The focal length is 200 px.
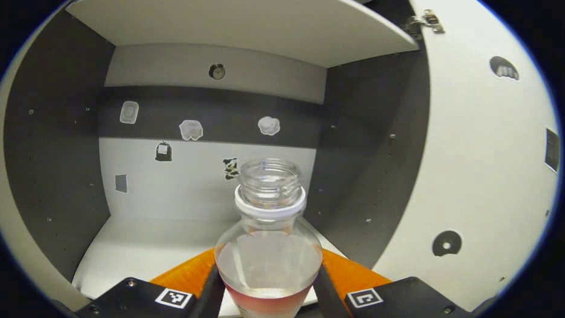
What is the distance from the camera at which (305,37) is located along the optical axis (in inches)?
10.32

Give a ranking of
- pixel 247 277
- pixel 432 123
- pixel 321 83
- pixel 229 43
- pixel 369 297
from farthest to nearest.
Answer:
pixel 321 83 > pixel 229 43 > pixel 432 123 > pixel 247 277 > pixel 369 297

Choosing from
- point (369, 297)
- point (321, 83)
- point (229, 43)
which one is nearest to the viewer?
point (369, 297)

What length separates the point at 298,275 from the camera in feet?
0.28

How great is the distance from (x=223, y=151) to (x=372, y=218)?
310 mm

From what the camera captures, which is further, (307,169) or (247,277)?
(307,169)

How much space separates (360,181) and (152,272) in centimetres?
38.7

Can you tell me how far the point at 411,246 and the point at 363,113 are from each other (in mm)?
259

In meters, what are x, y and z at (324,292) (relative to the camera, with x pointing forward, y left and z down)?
(0.081, -0.025, 0.083)

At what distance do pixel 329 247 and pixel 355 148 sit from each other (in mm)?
232

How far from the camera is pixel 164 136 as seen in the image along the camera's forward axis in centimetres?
32.4

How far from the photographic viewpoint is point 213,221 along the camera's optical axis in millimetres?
401

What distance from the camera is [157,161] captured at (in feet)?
1.08

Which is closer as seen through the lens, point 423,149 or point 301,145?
point 423,149

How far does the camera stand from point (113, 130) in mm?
273

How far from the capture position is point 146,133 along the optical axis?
1.007ft

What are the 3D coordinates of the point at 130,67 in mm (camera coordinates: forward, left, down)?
(253, 294, -209)

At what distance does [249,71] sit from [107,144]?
343 mm

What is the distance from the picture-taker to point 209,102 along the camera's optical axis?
34.5 centimetres

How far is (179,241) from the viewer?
0.982 ft

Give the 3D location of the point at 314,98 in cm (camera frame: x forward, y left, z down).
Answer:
(42.8, -7.6, -15.9)

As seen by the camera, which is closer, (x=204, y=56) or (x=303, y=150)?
(x=204, y=56)

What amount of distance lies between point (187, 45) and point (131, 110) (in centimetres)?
18.3
